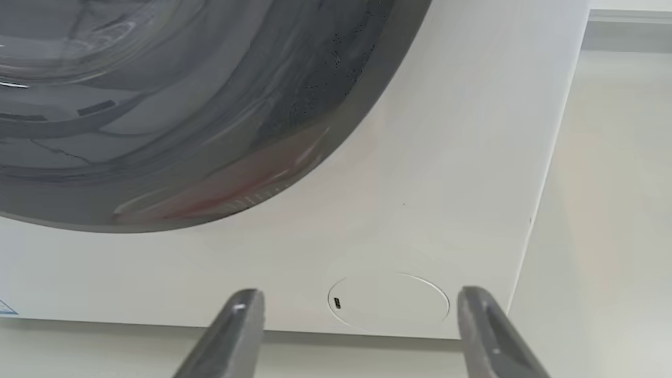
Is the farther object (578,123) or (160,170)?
(578,123)

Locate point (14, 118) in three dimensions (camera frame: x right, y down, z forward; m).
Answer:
(-0.210, -0.044, 0.352)

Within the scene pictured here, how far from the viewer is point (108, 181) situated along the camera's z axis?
0.347 meters

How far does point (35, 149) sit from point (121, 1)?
11.7 centimetres

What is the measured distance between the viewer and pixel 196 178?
330 millimetres

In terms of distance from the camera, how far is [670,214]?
0.614 m

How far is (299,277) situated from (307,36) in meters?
0.228

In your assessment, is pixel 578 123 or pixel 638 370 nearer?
pixel 638 370

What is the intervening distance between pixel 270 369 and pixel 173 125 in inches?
12.23

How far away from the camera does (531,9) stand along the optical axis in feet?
0.872

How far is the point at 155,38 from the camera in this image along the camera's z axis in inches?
12.12

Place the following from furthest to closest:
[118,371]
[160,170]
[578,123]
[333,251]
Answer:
1. [578,123]
2. [118,371]
3. [333,251]
4. [160,170]

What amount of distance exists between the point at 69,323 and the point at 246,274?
30.8cm

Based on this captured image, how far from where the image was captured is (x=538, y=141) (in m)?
0.313

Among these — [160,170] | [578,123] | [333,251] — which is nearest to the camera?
[160,170]

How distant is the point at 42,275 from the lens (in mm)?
495

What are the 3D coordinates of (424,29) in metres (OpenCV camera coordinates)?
(0.047, -0.083, 0.278)

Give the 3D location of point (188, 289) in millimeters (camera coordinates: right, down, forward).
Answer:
(-141, 96, 471)

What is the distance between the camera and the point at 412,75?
0.973ft

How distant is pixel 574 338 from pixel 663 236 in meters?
0.205

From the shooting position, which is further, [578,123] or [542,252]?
[578,123]

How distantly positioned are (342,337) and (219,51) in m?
0.355

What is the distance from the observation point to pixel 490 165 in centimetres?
33.0
